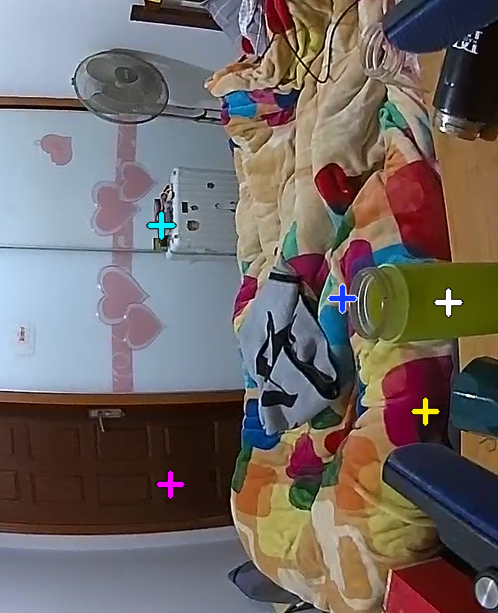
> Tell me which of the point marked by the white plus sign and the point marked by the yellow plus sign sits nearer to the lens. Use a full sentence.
Of the point marked by the white plus sign and the point marked by the yellow plus sign, the one in front from the camera's view is the point marked by the white plus sign.
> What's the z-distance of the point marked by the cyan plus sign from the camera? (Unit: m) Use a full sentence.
From where the picture was taken, the point marked by the cyan plus sign is about 2.05 m away.
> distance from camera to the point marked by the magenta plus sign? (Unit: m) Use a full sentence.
The depth at the point marked by the magenta plus sign is 2.83 m.
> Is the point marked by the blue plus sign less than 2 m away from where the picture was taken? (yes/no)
Yes
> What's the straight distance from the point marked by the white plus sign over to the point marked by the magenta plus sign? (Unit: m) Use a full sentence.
The point marked by the white plus sign and the point marked by the magenta plus sign sit about 2.81 m from each other.
